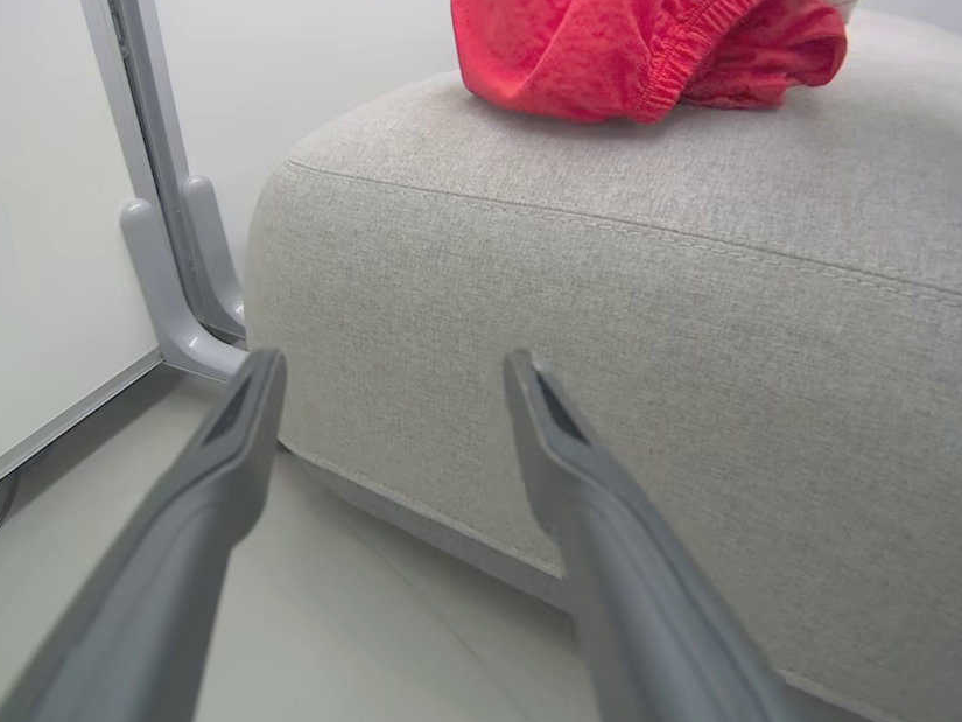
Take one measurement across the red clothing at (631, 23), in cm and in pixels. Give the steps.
Actual span ~ 21.0 cm
Opposite edges: (453, 23), (847, 23)
Apparent span = 847 - 453 = 394 px
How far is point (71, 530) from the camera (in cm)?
52.9
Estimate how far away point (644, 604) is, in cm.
6.1
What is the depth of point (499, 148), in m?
0.312
